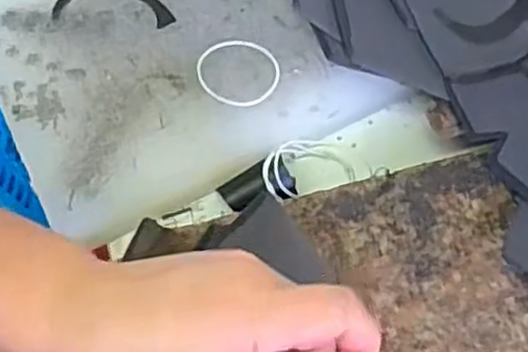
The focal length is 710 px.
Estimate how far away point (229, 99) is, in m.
0.451
